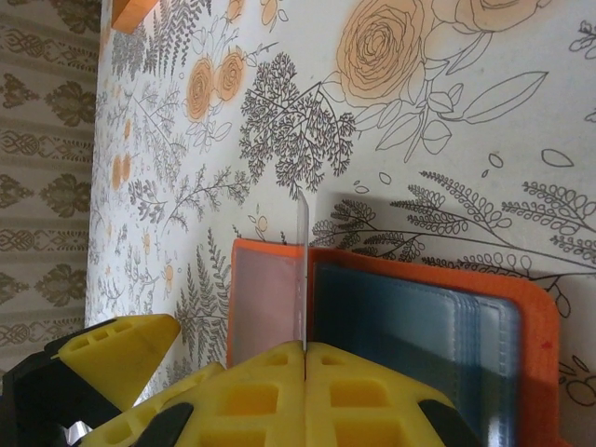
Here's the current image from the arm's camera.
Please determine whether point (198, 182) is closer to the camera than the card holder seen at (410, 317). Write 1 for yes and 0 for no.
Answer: 0
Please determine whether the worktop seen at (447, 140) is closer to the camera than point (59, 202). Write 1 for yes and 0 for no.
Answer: 1
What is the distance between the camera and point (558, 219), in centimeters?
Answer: approximately 8.1 cm
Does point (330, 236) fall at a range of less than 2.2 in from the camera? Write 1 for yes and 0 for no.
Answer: 0
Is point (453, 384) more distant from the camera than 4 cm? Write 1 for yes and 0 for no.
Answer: 1
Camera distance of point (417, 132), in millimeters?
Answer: approximately 110 mm
